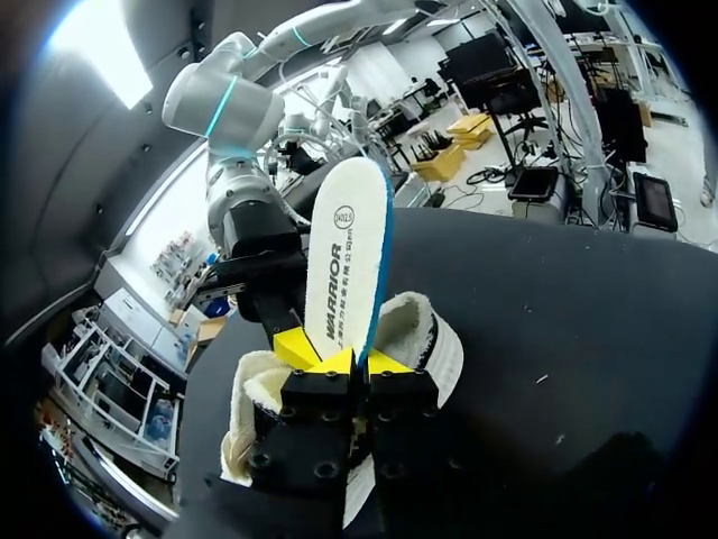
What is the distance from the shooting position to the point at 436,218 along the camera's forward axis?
301 millimetres

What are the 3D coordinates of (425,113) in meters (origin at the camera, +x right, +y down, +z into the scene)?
(1.533, -3.571, 4.700)

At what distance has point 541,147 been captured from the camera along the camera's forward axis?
810 millimetres

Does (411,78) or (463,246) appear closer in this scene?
(463,246)

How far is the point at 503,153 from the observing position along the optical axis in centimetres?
174.6

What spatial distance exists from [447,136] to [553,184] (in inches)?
80.47

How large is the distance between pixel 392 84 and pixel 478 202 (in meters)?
4.978

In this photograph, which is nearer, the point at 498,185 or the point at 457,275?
the point at 457,275

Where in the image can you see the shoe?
[434, 336]

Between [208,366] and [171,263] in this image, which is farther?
[171,263]

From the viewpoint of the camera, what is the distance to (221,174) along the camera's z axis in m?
0.243

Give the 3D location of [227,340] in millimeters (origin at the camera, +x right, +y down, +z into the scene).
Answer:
(-323, 186, 485)

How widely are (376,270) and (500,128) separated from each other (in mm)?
1663

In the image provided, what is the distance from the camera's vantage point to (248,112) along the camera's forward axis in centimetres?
22.4

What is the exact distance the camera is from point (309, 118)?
1.202 m

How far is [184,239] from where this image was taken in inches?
138.70

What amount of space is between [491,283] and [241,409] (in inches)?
8.38

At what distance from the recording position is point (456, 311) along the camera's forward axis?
186 millimetres
